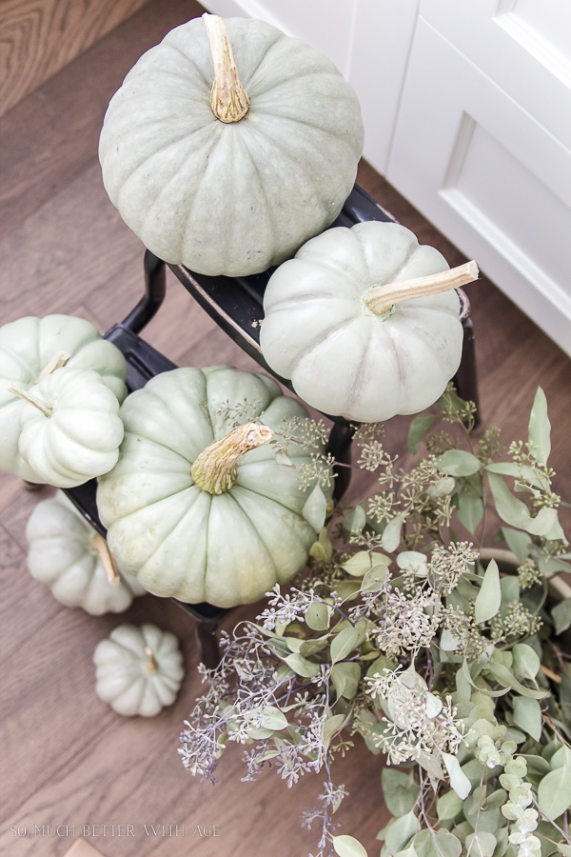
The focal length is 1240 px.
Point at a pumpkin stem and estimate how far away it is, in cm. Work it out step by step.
Pixel: (225, 74)
Edges: (213, 15), (233, 121)
Apparent size = sqrt((233 - 213)^2 + (121 - 15)^2) = 108 px
True size ≈ 10.2 cm
Distance = focal length * true size / apparent size = 1240 * 10.2 / 108 = 117.1 cm
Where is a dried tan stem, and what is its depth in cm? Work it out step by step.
Pixel: (419, 288)
Edges: (366, 303), (477, 270)
Apparent size = sqrt((477 - 366)^2 + (303 - 270)^2) = 116 px
True size ≈ 10.6 cm
Distance = focal length * true size / apparent size = 1240 * 10.6 / 116 = 113.3 cm
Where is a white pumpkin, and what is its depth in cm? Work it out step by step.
Pixel: (232, 156)
Edges: (110, 198), (354, 93)
Apparent size = sqrt((354 - 110)^2 + (198 - 93)^2) = 266 px
True size ≈ 26.1 cm
Distance = focal length * true size / apparent size = 1240 * 26.1 / 266 = 121.7 cm
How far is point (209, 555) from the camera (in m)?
1.302
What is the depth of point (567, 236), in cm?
161.9
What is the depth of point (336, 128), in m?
1.224
